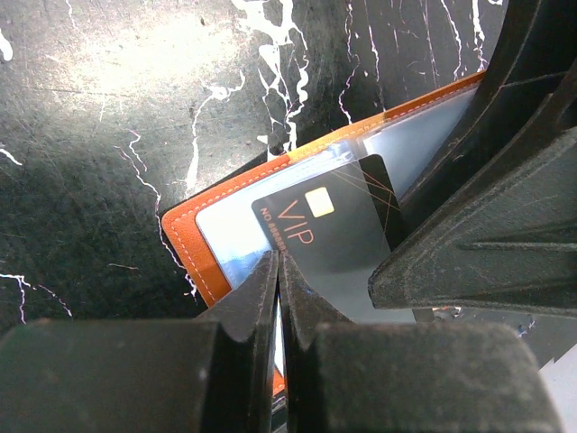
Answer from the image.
In this image, the depth of the black VIP card seen at (330,230) is roughly 14.9 cm.
In this image, the depth of the black marbled table seen at (108,108) is roughly 12.1 cm.
In this image, the depth of the point at (175,189) is roughly 13.6 cm.
In this image, the depth of the point at (64,363) is roughly 3.1 cm.
In this image, the depth of the point at (146,128) is roughly 12.7 cm.
In this image, the depth of the point at (145,257) is roughly 13.6 cm.
